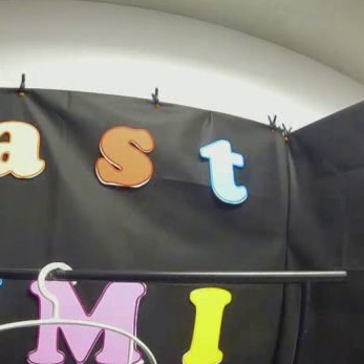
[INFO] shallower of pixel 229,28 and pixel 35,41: Pixel 35,41
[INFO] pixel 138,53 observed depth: 162 centimeters
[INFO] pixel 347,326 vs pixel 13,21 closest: Pixel 347,326
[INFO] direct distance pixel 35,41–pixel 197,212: 118 centimeters
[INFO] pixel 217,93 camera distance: 155 centimeters
